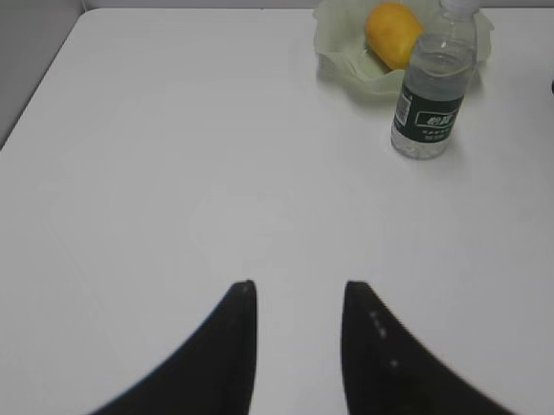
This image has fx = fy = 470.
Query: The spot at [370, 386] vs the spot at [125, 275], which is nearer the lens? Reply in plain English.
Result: The nearer one is the spot at [370, 386].
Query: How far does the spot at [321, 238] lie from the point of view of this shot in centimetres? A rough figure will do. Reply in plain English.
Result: It's about 41 centimetres away.
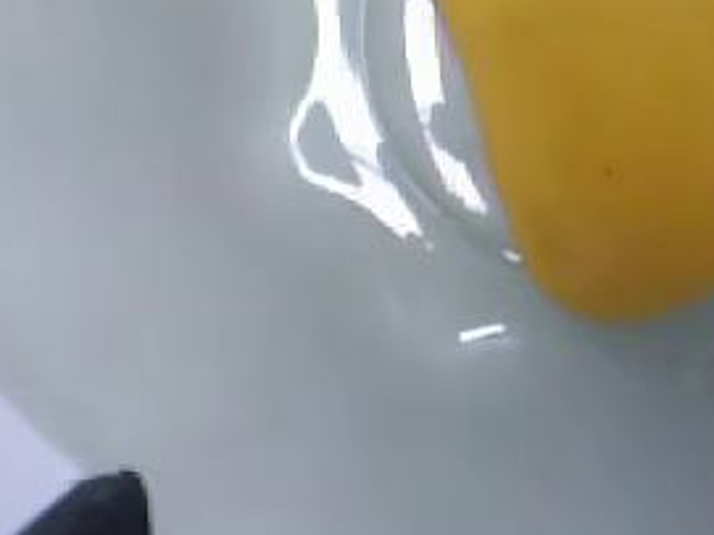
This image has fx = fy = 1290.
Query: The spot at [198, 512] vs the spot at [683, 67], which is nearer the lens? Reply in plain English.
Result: The nearer one is the spot at [683, 67].
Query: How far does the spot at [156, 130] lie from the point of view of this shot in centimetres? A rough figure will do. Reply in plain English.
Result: It's about 22 centimetres away.
